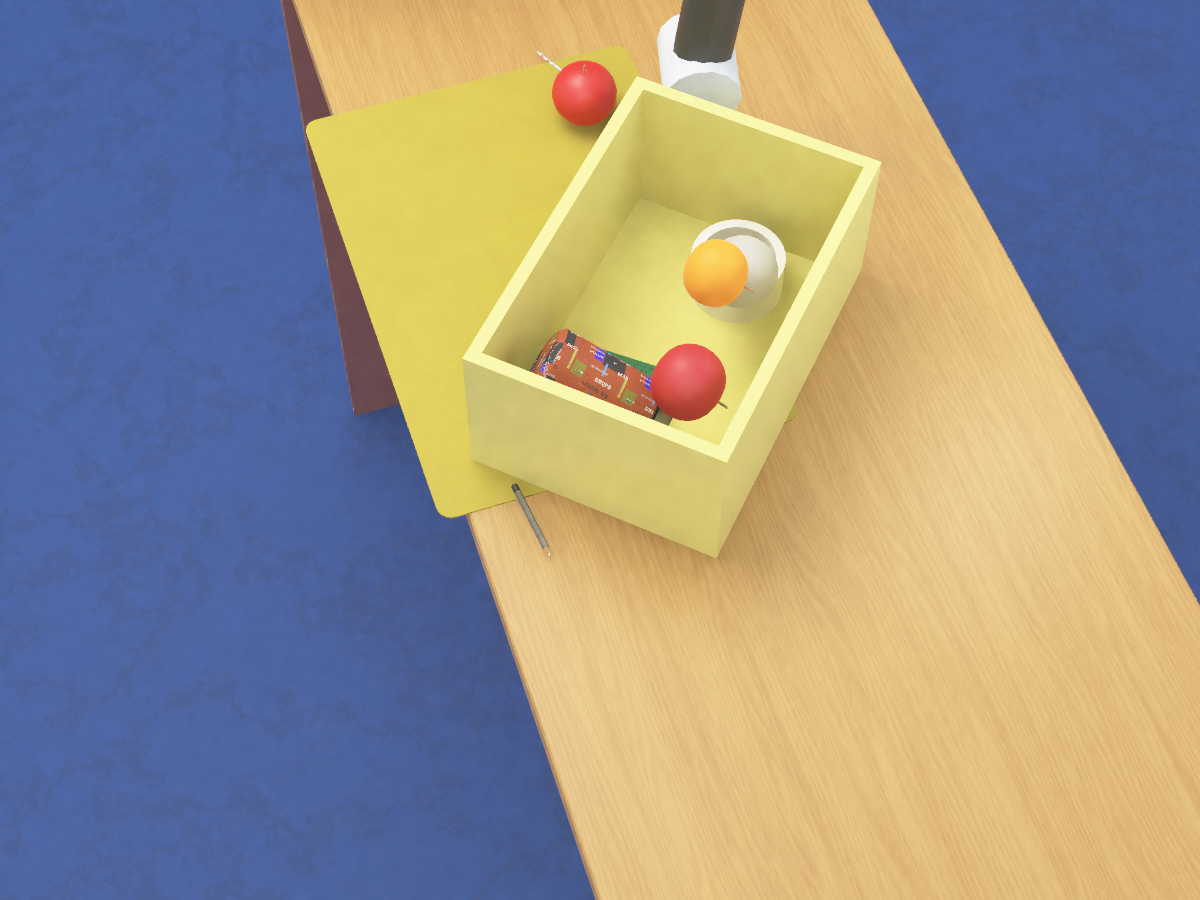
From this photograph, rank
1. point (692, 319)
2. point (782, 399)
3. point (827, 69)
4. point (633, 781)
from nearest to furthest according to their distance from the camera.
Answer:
point (633, 781) → point (782, 399) → point (692, 319) → point (827, 69)

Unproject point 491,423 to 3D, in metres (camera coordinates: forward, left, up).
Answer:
(1.887, 0.102, 0.025)

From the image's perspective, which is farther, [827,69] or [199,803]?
[199,803]

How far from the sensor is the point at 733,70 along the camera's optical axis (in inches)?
79.48

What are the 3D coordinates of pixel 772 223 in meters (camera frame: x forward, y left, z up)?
(2.070, -0.178, 0.233)

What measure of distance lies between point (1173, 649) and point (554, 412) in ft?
2.006

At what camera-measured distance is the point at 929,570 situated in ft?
6.229

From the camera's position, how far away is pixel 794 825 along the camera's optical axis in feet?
5.776

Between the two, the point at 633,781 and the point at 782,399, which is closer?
the point at 633,781

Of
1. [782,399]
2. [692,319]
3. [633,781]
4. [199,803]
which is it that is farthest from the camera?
[199,803]

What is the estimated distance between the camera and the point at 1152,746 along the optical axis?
1.803m

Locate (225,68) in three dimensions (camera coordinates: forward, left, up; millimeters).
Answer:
(3461, 645, 657)

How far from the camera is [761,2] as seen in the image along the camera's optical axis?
2296mm

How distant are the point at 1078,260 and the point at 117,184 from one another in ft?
5.173

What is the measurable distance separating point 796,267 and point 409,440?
1101 mm

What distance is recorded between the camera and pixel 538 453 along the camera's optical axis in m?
1.893

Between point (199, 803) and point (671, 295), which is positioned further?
point (199, 803)

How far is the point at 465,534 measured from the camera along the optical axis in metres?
2.965

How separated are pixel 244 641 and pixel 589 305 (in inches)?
40.94

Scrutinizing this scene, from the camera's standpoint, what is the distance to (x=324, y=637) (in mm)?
2873

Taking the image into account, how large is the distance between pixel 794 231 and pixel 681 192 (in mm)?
127

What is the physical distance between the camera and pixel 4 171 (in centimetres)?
333.4

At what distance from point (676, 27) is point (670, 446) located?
0.497 metres
